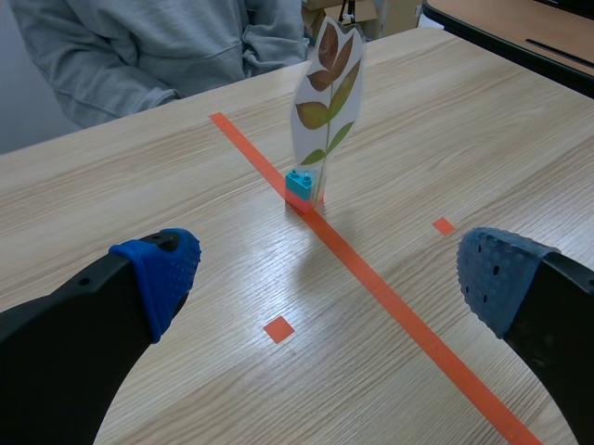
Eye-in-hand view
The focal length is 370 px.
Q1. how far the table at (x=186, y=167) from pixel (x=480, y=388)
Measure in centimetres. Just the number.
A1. 39.0

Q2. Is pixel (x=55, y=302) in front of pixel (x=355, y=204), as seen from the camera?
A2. yes

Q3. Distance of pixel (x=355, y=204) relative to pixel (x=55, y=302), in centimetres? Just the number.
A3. 37.4

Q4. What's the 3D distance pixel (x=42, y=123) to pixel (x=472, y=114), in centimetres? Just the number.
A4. 92.3

